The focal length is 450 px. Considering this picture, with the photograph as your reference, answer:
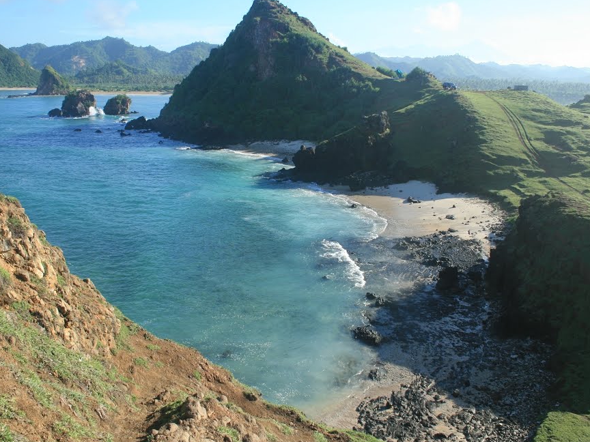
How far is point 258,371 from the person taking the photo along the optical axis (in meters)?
28.8

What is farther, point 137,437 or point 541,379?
point 541,379

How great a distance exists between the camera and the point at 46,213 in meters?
52.6

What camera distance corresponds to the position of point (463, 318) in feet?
116

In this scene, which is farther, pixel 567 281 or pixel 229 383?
pixel 567 281

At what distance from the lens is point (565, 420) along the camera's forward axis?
23126 mm

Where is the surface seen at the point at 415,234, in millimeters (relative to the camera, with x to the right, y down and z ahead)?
(13801, 1502, 52260)

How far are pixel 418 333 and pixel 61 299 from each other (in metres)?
24.8

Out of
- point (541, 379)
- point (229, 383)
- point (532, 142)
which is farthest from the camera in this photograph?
point (532, 142)

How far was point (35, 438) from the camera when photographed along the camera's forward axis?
10.2 metres

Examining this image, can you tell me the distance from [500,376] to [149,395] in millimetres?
21860

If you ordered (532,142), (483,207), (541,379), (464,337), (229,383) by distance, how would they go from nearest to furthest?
(229,383) → (541,379) → (464,337) → (483,207) → (532,142)

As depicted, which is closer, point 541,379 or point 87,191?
point 541,379

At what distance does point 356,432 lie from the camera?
22.1 meters

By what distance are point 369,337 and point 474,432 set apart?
31.0ft

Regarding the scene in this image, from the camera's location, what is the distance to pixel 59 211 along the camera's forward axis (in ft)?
176

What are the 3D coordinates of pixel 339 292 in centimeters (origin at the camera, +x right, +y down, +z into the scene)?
(380, 609, 3887)

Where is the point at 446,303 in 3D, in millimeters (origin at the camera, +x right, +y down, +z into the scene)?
(12366, 6691, 37402)

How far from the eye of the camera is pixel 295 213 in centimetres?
5951

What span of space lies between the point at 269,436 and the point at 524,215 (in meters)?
35.2

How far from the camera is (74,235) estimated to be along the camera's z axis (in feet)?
153

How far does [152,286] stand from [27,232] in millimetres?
21079

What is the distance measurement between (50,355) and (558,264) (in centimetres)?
3403
